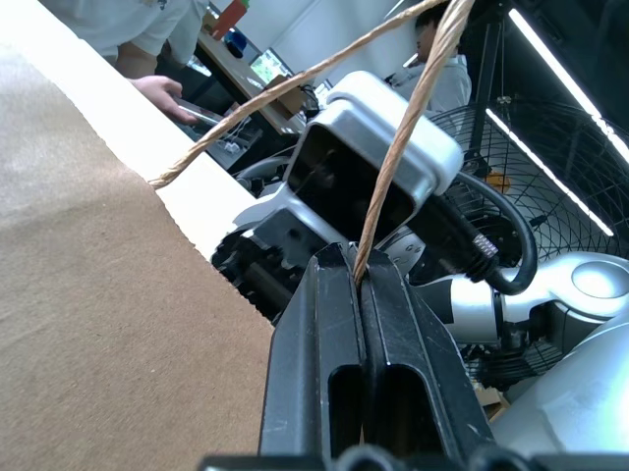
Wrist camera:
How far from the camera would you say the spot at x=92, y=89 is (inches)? 18.0 inches.
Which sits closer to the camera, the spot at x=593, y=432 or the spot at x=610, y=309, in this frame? The spot at x=593, y=432.
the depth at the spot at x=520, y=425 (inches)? 10.2 inches.
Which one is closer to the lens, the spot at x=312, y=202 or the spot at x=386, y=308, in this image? The spot at x=386, y=308.
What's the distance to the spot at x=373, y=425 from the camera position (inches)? 2.5 inches.
